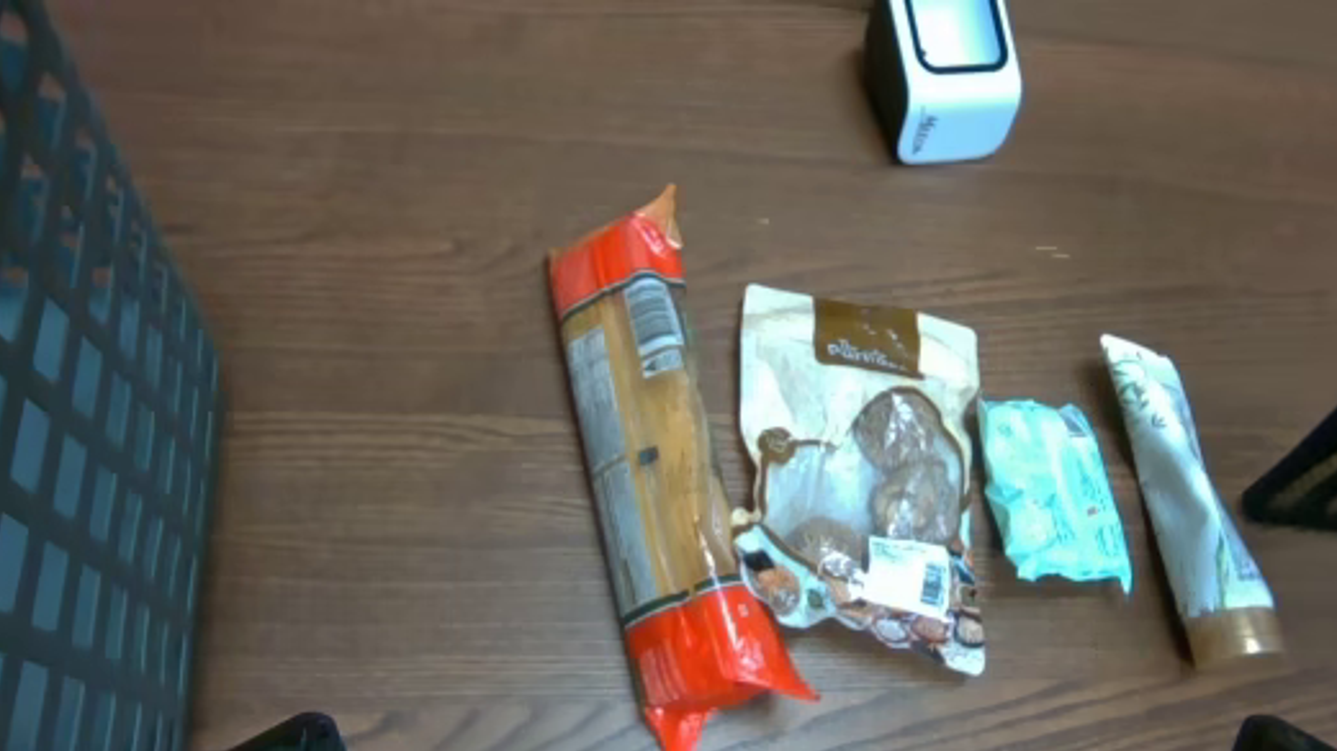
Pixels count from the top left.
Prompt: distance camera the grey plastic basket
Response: 10.6 inches

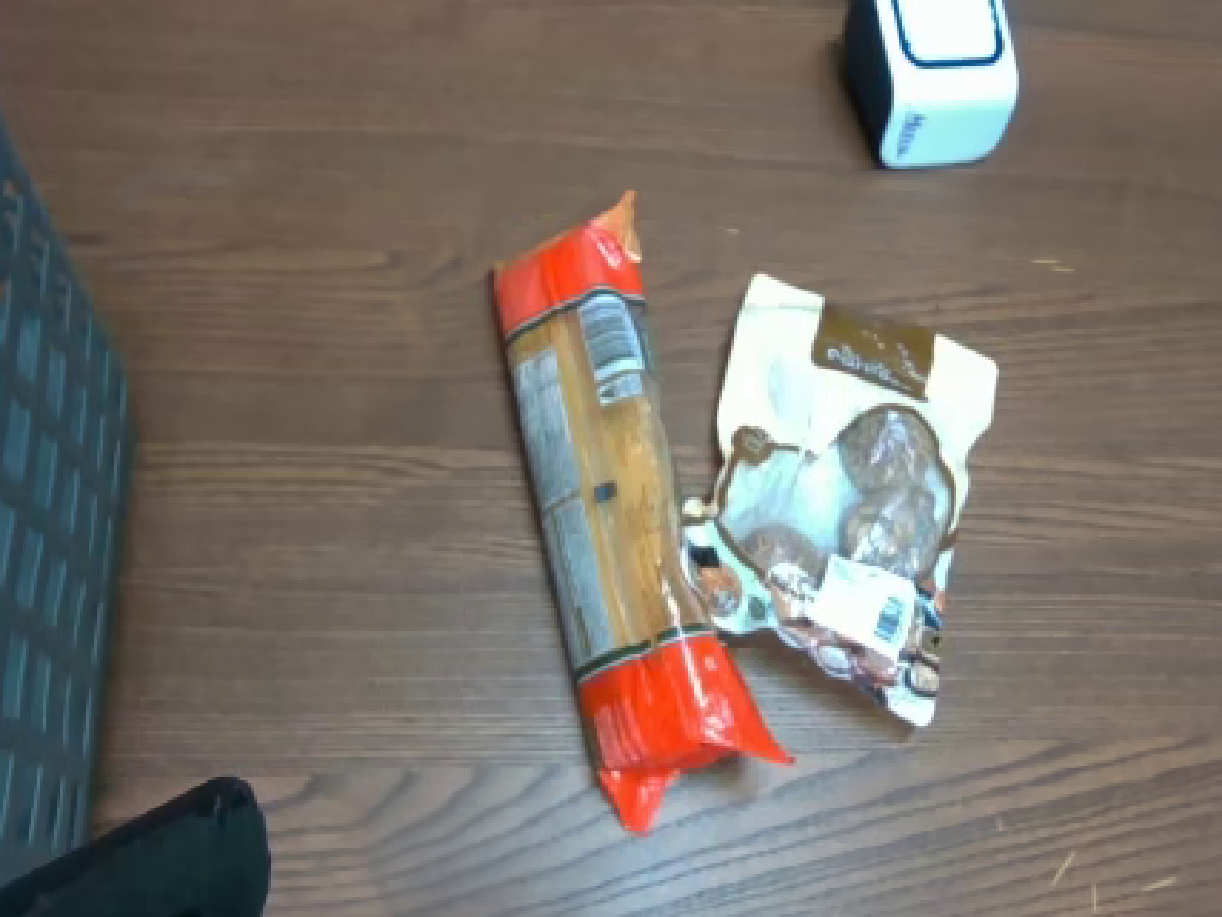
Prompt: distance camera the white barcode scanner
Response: 22.3 inches

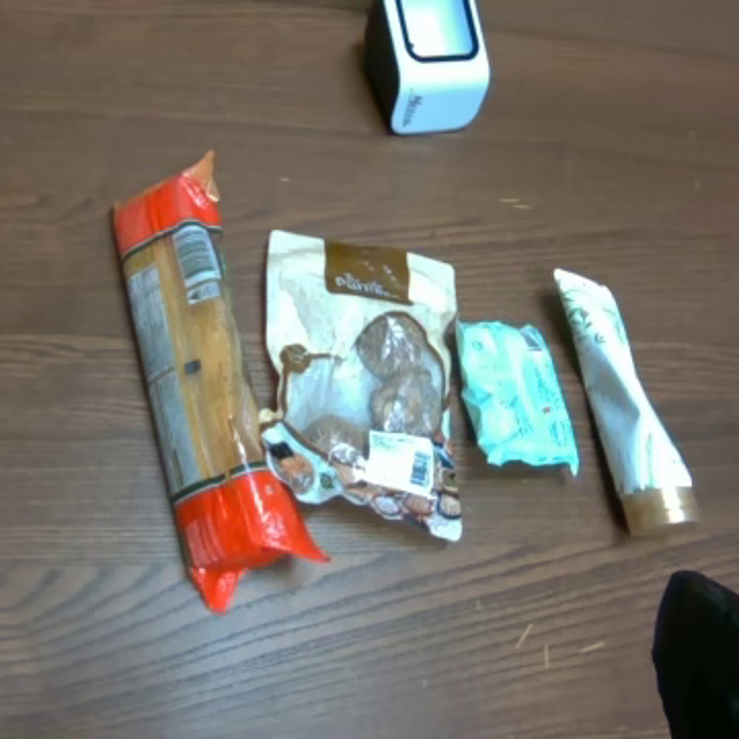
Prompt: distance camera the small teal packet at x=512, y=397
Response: 19.2 inches

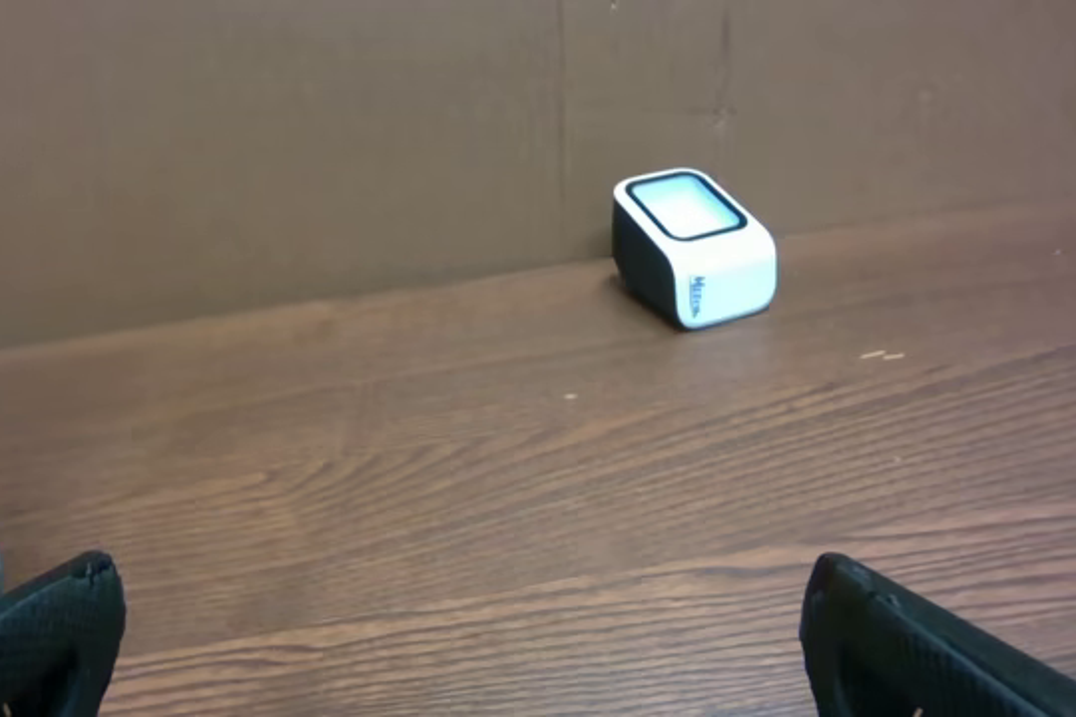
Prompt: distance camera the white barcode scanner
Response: 18.3 inches

